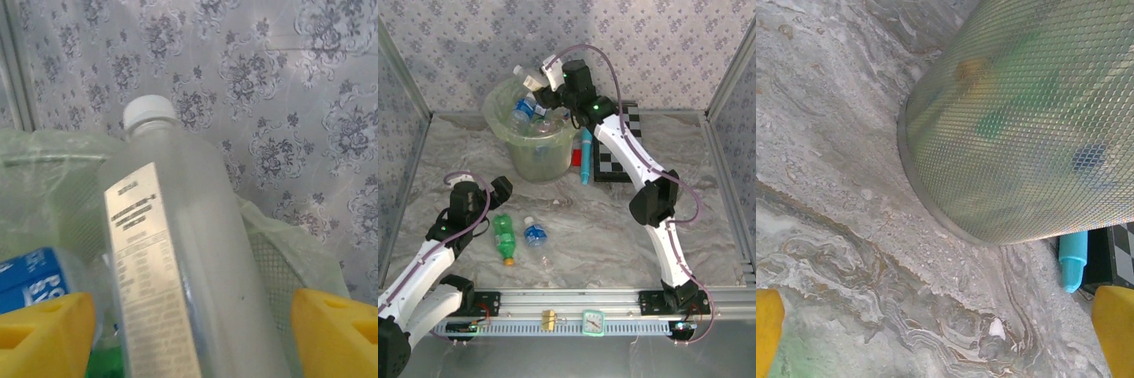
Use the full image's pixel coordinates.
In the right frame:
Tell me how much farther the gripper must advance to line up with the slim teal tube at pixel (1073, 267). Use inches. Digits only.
9
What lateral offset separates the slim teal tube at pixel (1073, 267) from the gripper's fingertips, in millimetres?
right 166
